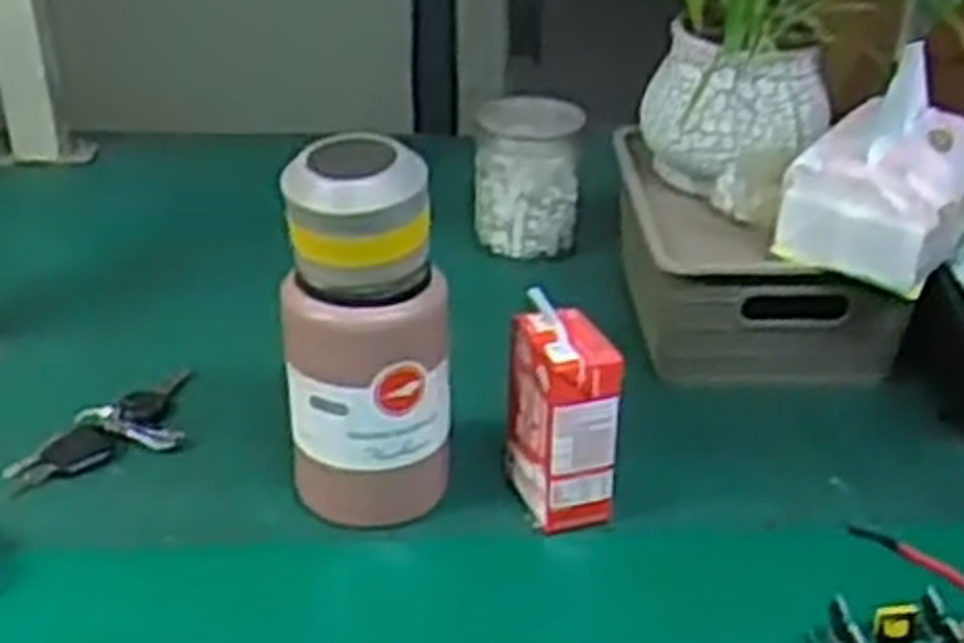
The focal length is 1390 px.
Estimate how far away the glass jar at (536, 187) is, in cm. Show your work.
Endpoints: (525, 95), (526, 260)
Physical span: about 12.6 cm
Span in pixels = sqrt((526 - 525)^2 + (260 - 95)^2) = 165 px
Distance = focal length * physical span / span in pixels = 1390 * 12.6 / 165 = 106.1 cm
